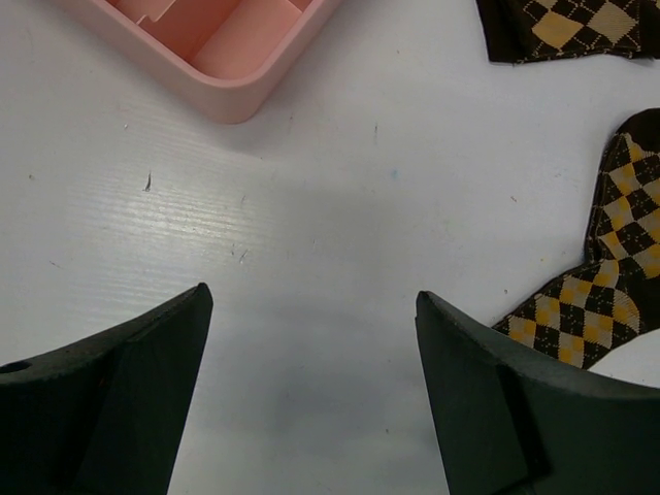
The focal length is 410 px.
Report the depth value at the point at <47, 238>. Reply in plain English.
Close to 25.4 centimeters.
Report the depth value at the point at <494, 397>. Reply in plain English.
Close to 8.0 centimeters.
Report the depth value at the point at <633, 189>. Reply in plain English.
Close to 34.3 centimeters.
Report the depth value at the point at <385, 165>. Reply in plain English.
Close to 30.5 centimeters.
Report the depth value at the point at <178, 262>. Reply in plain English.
Close to 27.0 centimeters.
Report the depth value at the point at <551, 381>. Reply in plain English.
Close to 7.1 centimeters.
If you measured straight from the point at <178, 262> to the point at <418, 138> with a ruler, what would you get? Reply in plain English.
Approximately 19.9 centimeters.
